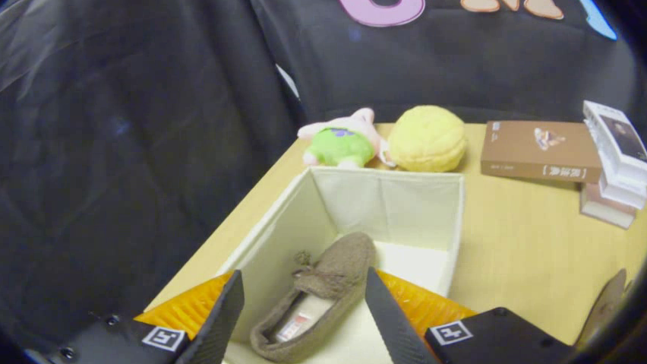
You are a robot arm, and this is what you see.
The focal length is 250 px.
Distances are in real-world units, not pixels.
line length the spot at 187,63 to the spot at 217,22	251mm
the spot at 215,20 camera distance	618mm
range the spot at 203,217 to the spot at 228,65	564mm
